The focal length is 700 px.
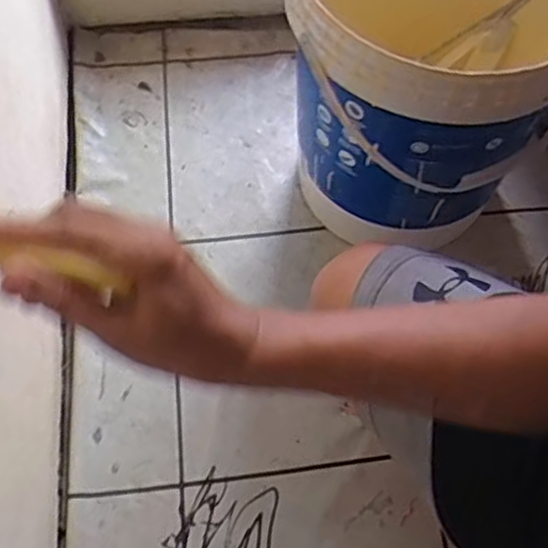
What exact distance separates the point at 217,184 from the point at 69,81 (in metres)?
0.296

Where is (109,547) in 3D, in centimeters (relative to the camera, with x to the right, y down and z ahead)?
(-18.2, 30.3, 77.7)

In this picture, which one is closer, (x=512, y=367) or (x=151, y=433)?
(x=512, y=367)

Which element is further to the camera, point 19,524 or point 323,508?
point 323,508

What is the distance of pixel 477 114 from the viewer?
62.8 cm

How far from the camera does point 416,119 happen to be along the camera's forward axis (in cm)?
64.4

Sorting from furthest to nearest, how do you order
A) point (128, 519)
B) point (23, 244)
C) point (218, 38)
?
point (218, 38)
point (128, 519)
point (23, 244)

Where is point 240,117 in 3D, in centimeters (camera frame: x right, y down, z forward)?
(-5.1, -24.2, 107.7)

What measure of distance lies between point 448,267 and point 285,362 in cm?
25.4

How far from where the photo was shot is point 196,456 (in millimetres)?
818

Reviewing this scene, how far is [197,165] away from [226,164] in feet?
0.137

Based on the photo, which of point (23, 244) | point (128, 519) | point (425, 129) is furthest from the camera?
point (128, 519)

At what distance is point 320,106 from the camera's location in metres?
0.755

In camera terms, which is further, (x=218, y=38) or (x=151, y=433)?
(x=218, y=38)

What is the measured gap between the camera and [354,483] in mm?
805

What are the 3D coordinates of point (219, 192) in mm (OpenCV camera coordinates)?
(-78, -118, 1011)

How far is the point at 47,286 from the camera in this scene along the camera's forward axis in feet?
1.176

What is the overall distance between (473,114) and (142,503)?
55.0 centimetres

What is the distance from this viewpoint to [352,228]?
96.1 cm

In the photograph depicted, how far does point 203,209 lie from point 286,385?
62.2cm

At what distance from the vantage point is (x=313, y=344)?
39.5 cm

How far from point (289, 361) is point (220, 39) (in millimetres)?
863

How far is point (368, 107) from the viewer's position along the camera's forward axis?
67.1 cm
